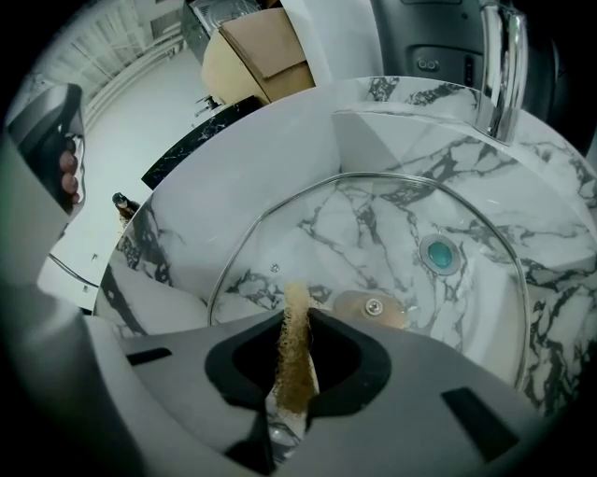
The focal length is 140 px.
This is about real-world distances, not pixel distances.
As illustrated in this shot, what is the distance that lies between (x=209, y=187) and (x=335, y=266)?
17.0 centimetres

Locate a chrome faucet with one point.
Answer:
(500, 75)

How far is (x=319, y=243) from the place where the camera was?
202 mm

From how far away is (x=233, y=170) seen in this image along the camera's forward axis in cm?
13.1

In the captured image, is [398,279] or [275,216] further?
[275,216]

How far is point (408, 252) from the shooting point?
5.95 inches

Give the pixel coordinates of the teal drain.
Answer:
(438, 254)

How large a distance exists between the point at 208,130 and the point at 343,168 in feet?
1.614

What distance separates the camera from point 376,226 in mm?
187

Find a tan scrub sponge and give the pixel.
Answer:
[296,364]

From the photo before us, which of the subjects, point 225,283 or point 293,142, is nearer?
point 293,142

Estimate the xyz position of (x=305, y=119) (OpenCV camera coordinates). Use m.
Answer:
(0.009, -0.148, 0.145)

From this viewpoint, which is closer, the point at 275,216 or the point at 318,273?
the point at 318,273

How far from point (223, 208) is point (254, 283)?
4.46 inches

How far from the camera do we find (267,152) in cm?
14.3

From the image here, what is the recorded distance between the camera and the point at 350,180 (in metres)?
0.239

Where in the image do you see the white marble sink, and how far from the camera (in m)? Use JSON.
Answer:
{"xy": [234, 187], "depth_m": 0.141}

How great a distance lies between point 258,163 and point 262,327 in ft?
0.507

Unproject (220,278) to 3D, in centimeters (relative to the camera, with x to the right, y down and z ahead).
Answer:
(-8.2, 4.2, 13.7)

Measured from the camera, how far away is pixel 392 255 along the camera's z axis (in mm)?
157

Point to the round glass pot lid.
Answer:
[374, 233]

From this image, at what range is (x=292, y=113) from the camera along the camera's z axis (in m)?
0.132
